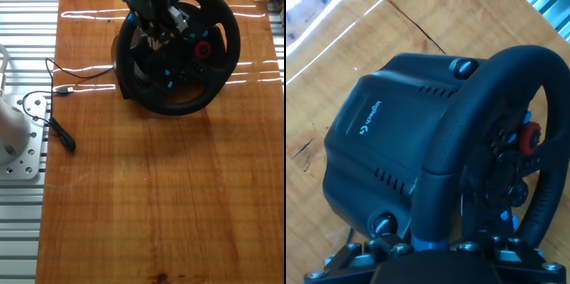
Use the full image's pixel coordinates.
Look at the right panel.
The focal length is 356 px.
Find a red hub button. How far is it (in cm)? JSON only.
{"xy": [528, 139], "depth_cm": 37.7}
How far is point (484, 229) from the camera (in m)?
0.37
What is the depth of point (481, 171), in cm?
34.6
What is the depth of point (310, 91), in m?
0.51
